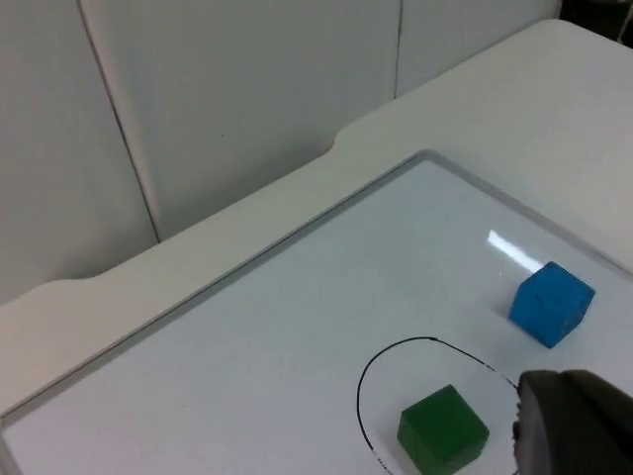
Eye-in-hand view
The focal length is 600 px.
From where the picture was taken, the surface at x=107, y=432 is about 21.0 in away.
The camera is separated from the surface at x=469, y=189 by 29.0 in.
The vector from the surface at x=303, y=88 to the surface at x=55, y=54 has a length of 12.3 in.
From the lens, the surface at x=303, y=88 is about 30.1 in away.
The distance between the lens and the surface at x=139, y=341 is 23.5 in.
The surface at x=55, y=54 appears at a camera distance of 21.1 in.
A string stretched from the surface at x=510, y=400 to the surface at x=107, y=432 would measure 14.0 in.
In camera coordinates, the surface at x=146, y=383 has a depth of 22.3 in.
